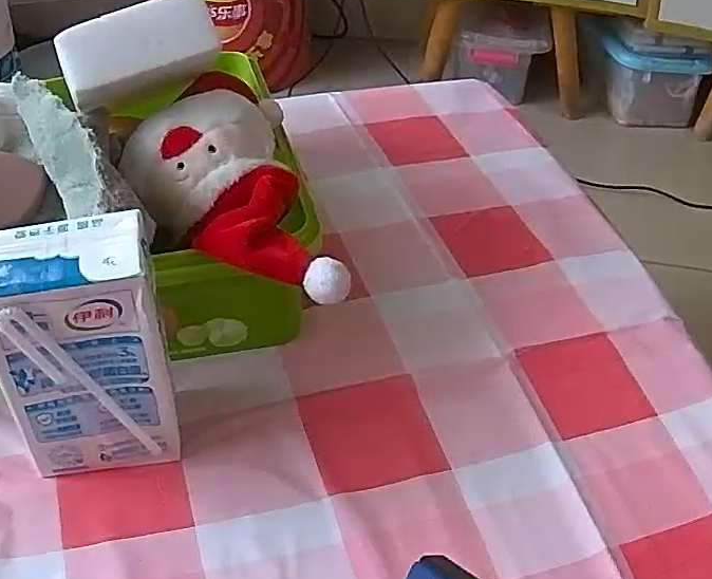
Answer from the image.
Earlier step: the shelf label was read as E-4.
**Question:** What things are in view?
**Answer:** Santa plush, green bin, carton, white block, checked cloth, storage boxes

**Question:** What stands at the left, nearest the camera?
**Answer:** A milk carton with a straw

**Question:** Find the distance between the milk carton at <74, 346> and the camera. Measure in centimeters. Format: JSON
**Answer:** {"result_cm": 27.3}

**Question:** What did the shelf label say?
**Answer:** E-4

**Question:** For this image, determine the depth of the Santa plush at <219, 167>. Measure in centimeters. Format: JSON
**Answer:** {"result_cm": 33.5}

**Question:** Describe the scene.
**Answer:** A table is covered with a red, pink and white checked cloth. On it, a green bin holds a Santa plush and a white block, with a drink carton in front. Behind the table, clear storage boxes sit on the floor near wooden legs.

